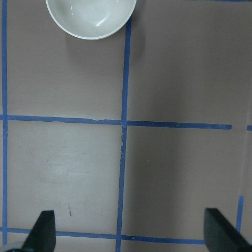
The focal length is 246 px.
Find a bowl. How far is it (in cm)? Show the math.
Position in the image: (91, 15)
Edge pixels: (54, 19), (128, 19)
Size in pixels = 128 - 54 = 74 px
True size ≈ 12.9 cm
Depth = focal length * true size / size in pixels = 246 * 12.9 / 74 = 42.9 cm
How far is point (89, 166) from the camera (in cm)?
49.8
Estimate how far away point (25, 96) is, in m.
0.48
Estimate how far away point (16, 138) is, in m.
0.50
